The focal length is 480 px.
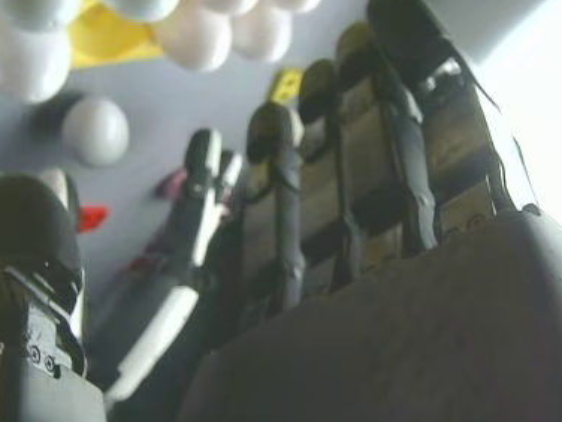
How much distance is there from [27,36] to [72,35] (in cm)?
5.2

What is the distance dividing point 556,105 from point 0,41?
363 mm

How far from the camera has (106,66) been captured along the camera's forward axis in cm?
29.2

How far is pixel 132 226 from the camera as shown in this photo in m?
0.57

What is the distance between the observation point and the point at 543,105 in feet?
1.21

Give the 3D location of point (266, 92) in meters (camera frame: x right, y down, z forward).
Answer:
(-0.013, -0.107, 0.432)

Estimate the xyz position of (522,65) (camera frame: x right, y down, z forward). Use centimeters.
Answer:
(18.0, -10.9, 35.8)

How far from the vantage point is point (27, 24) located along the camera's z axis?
0.553 feet

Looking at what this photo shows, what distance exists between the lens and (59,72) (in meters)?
0.20

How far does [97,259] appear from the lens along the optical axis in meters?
0.60

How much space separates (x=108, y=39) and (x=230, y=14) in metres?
0.07

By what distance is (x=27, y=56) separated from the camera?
0.19 meters

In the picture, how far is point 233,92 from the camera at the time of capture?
1.316ft

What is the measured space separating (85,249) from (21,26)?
1.379 ft

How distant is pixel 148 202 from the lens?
0.53 m

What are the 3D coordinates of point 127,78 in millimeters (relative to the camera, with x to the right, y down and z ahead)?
(-99, -86, 313)
